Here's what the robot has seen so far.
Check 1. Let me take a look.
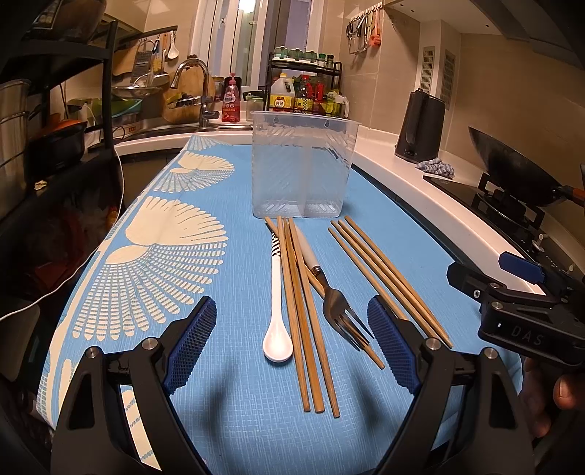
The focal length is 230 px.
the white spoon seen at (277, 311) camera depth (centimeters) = 19.1
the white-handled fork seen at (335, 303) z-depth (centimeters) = 19.2
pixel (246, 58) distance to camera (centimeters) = 102.3
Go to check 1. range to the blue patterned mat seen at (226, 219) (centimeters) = 31.7
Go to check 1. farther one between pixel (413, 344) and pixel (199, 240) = pixel (199, 240)
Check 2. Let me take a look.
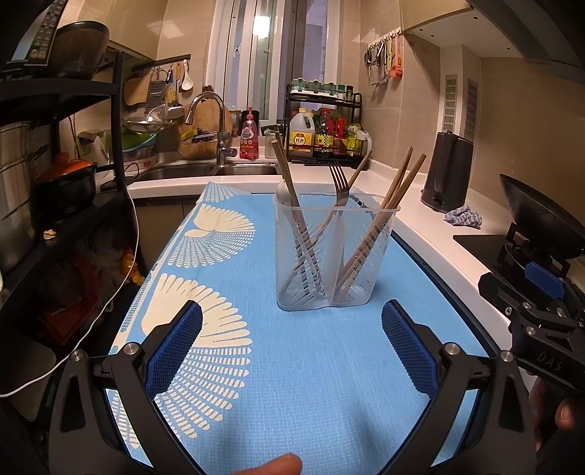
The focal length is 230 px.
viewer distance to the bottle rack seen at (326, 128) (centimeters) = 103.0
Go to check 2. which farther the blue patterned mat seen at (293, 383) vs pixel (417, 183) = pixel (417, 183)
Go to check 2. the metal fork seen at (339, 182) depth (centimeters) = 27.0
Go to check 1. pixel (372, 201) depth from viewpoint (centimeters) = 43.1
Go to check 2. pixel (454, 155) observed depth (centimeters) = 48.9
